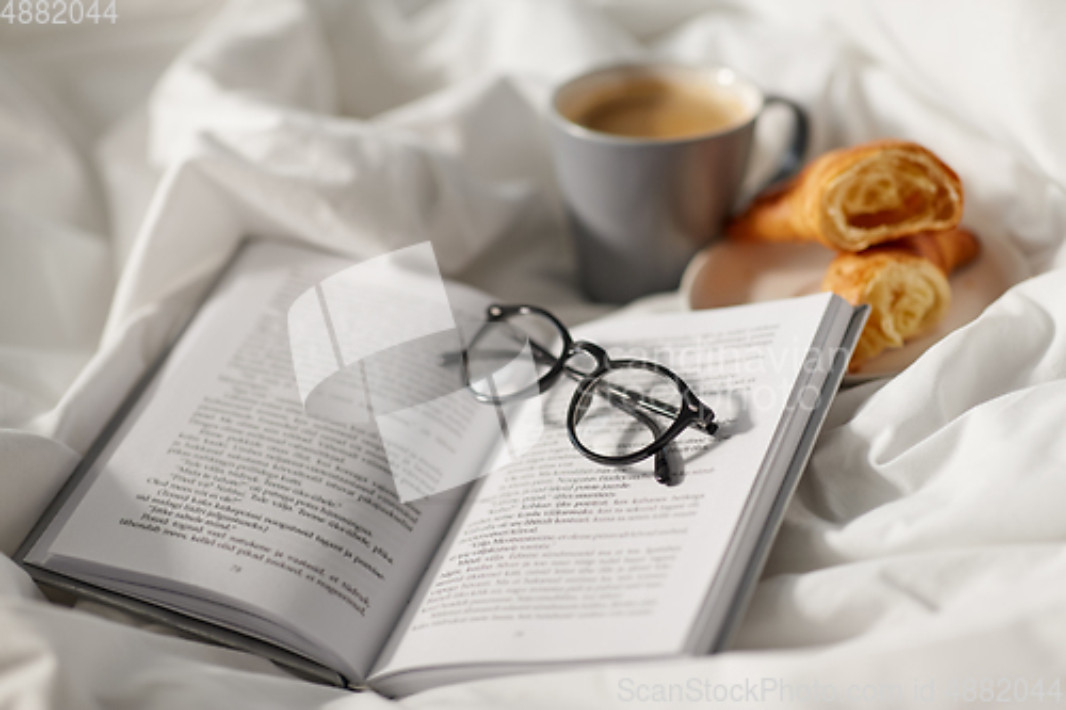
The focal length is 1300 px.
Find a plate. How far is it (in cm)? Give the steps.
Location: (809, 271)
Edges: (685, 271), (1018, 280)
Apparent size = √((1018 - 685)² + (280 - 271)²) = 333 px
Real size ≈ 16.2 cm
Depth = focal length · real size / apparent size = 1300 · 16.2 / 333 = 63.2 cm
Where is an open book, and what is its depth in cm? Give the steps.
Location: (453, 555)
Edges: (30, 536), (792, 485)
Apparent size = √((792 - 30)² + (536 - 485)²) = 764 px
Real size ≈ 29.8 cm
Depth = focal length · real size / apparent size = 1300 · 29.8 / 764 = 50.7 cm
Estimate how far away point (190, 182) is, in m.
0.639
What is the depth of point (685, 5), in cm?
79.3
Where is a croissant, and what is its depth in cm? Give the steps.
Location: (858, 199)
Edges: (728, 227), (960, 182)
Apparent size = √((960 - 728)² + (227 - 182)²) = 236 px
Real size ≈ 10.7 cm
Depth = focal length · real size / apparent size = 1300 · 10.7 / 236 = 58.9 cm
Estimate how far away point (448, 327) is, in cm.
60.2
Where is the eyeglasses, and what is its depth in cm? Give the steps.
Location: (600, 395)
Edges: (474, 333), (713, 433)
Apparent size = √((713 - 474)² + (433 - 333)²) = 259 px
Real size ≈ 11.1 cm
Depth = focal length · real size / apparent size = 1300 · 11.1 / 259 = 55.7 cm
